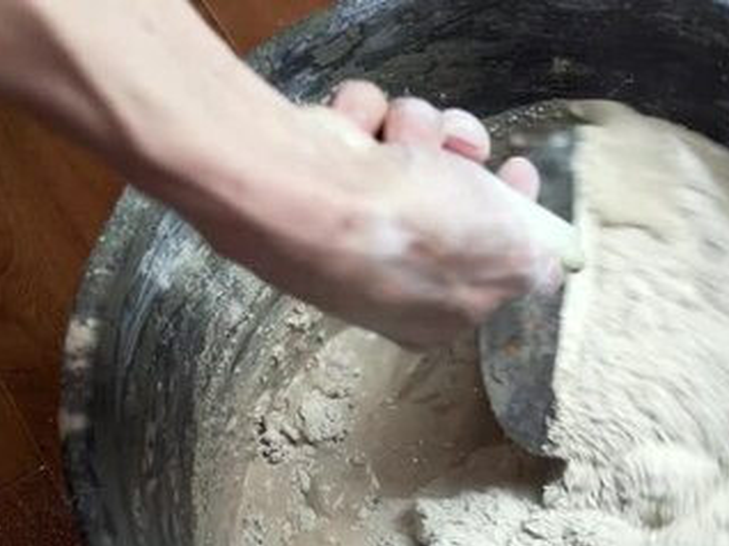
(1) Need depth of the trowel at pixel (532, 313) from the camera.
Solution: about 86 centimetres
